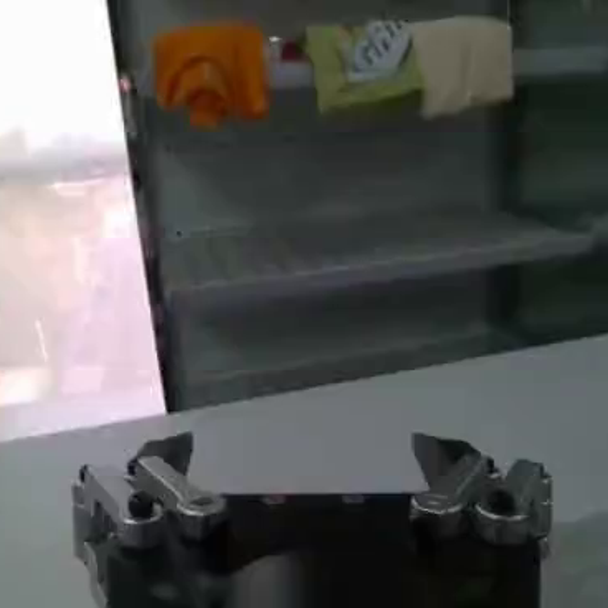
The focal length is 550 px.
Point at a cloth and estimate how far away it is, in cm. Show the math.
Pixel: (209, 55)
Endpoints: (155, 80), (265, 72)
Size in pixels = sqrt((265 - 155)**2 + (80 - 72)**2) = 110 px
Real size ~ 17.9 cm
Distance = focal length * real size / size in pixels = 550 * 17.9 / 110 = 89.5 cm
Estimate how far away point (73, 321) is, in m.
1.555
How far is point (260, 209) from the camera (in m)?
1.348
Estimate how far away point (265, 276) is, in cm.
101.9
